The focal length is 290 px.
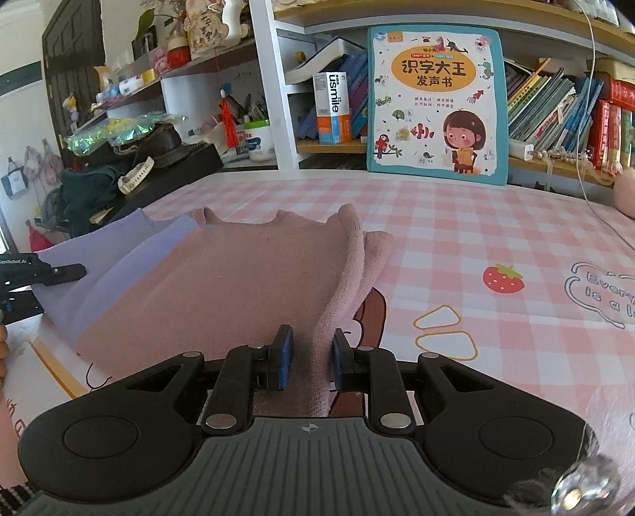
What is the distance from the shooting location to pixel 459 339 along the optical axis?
0.16 metres

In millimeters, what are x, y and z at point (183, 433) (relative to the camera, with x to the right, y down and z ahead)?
(-25, 34, 50)

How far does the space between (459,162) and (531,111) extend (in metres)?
0.20

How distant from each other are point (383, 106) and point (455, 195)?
0.671 feet

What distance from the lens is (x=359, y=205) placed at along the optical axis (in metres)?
0.36

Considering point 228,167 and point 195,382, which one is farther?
point 228,167

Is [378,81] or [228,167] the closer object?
[378,81]

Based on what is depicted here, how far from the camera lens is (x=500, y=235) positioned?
260 millimetres

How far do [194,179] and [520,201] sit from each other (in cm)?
63.7

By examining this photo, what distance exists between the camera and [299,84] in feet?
1.71

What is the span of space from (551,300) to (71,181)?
0.81m

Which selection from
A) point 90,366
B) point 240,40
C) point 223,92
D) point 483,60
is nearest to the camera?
point 90,366

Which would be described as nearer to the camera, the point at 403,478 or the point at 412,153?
the point at 403,478

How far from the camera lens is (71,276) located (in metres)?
0.24

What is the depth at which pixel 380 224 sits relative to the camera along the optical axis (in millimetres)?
310

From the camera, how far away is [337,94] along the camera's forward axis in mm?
486

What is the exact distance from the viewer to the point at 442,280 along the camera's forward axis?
217mm

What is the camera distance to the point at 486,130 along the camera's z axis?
372 mm

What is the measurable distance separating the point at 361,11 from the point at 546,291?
549 mm

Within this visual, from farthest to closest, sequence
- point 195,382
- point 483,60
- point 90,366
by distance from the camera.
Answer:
1. point 483,60
2. point 90,366
3. point 195,382

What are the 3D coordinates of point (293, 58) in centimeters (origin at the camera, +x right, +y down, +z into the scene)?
(-3.0, -46.7, 55.6)

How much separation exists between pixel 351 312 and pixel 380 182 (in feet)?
0.97

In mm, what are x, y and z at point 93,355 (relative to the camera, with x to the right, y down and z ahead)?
(-153, 66, 165)
